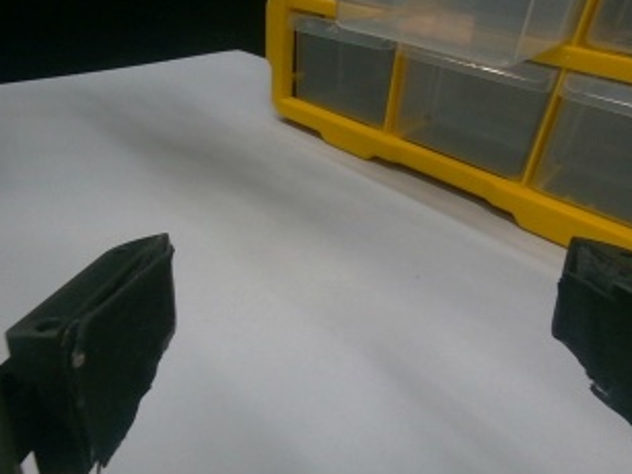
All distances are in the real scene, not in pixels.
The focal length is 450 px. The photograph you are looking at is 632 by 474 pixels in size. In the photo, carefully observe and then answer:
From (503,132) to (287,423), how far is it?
0.246 metres

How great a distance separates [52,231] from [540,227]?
322mm

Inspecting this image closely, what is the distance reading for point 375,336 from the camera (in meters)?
0.225

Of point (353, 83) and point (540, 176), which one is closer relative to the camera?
point (540, 176)

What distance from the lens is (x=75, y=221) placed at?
0.959 feet

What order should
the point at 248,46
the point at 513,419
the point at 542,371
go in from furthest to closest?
the point at 248,46 → the point at 542,371 → the point at 513,419

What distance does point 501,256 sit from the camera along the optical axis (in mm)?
288

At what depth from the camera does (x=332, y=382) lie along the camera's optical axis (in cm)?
20.1

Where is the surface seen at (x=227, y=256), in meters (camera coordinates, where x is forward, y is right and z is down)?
(0.272, -0.054, 0.012)

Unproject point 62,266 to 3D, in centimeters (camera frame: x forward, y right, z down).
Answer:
(25.5, -14.4, 1.7)

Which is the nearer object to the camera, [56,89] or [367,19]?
[367,19]

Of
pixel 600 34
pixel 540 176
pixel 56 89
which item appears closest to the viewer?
pixel 600 34

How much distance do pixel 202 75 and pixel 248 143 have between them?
0.222m

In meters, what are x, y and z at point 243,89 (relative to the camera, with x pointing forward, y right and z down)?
(0.537, -0.087, -0.177)

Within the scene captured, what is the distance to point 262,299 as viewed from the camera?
243 mm

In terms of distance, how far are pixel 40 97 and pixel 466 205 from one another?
1.474 feet

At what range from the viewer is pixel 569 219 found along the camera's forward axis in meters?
0.292

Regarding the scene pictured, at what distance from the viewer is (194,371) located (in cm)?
20.1

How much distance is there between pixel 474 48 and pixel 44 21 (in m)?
0.515

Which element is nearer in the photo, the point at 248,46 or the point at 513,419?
the point at 513,419

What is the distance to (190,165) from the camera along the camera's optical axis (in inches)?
14.45

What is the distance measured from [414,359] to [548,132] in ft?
0.597

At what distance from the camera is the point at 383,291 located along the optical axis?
0.833 feet
